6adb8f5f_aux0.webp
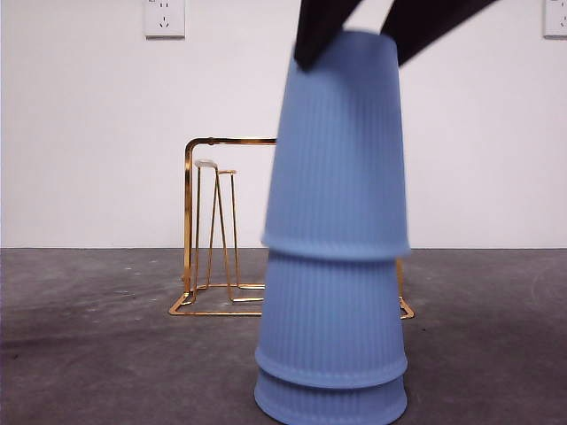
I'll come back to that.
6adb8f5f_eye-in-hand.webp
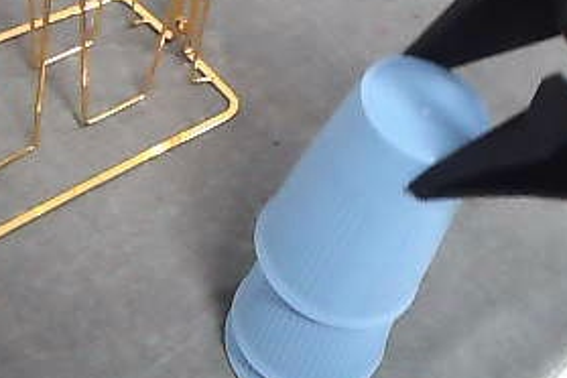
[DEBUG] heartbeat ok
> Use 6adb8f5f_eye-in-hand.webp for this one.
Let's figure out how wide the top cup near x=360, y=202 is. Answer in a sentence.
The estimated width of the top cup near x=360, y=202 is 6.6 cm.
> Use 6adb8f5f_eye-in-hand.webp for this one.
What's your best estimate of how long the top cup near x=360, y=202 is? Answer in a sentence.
The longest side of the top cup near x=360, y=202 is approximately 12.7 cm.
